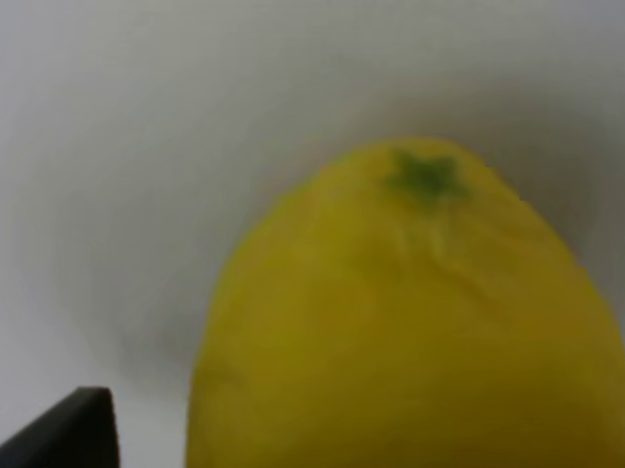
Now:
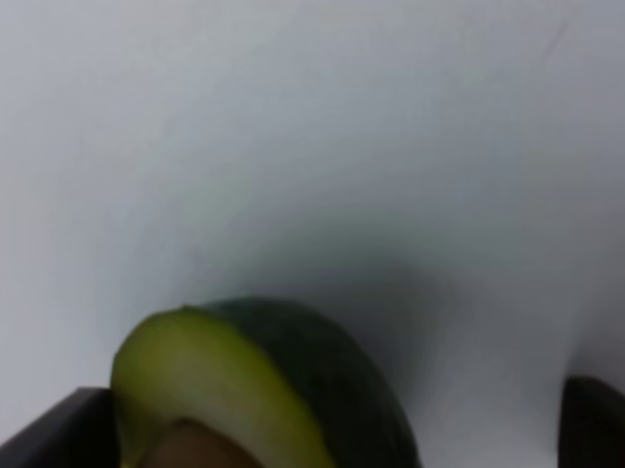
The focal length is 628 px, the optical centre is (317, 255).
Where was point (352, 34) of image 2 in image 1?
out of view
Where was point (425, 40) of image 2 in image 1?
out of view
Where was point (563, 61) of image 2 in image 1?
out of view
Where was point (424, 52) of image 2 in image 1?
out of view
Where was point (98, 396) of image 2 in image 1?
on the gripper
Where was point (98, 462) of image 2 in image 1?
on the gripper
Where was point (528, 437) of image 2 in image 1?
out of view
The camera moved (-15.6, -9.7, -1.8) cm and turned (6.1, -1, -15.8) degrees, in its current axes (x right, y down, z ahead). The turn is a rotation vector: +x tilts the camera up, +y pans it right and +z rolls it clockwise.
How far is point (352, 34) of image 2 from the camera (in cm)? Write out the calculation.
Same point in image 1: out of view, so can't triangulate
Depth by eye ≈ 10.5 cm
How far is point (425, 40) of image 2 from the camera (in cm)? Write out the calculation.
Same point in image 1: out of view, so can't triangulate
Depth by eye ≈ 10.3 cm
